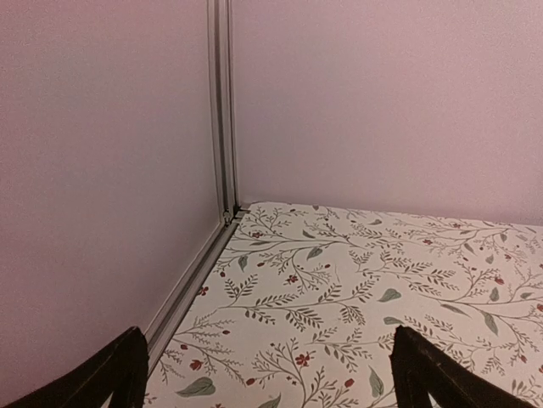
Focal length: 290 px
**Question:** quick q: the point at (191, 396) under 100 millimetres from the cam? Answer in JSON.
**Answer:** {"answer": false}

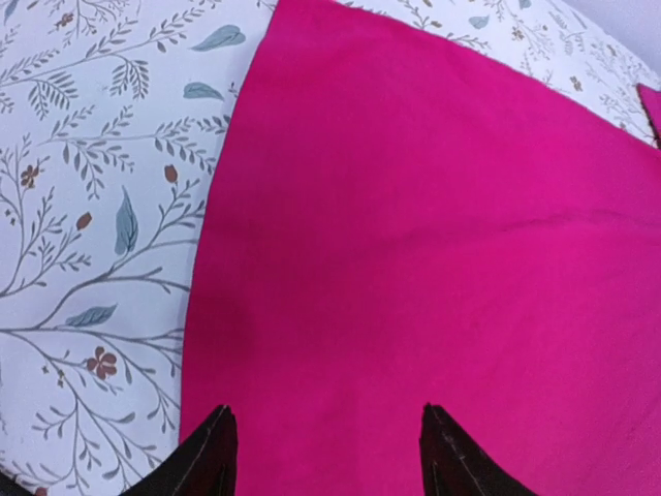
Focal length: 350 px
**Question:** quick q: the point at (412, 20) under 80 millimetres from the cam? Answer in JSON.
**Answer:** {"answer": false}

